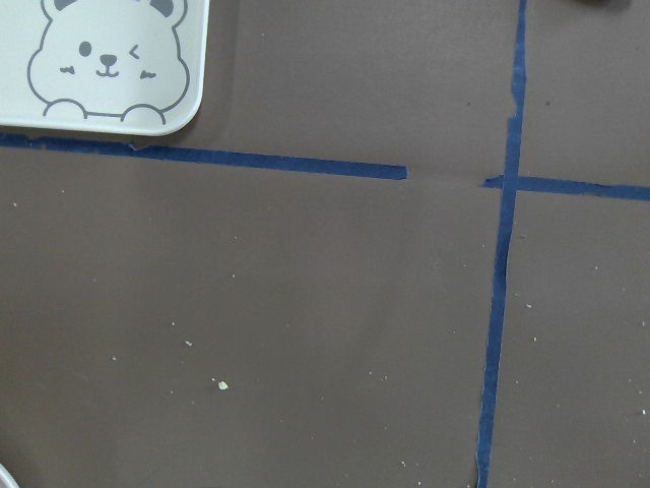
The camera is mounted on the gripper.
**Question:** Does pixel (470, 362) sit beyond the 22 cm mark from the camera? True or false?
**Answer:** True

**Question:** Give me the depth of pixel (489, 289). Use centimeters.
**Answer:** 33.0 cm

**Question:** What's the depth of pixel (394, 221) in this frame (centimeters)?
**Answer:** 33.1 cm

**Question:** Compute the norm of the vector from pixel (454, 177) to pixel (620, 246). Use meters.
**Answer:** 0.125 m

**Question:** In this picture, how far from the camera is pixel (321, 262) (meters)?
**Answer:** 0.332 m

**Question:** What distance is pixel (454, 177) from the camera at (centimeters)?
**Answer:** 33.0 cm

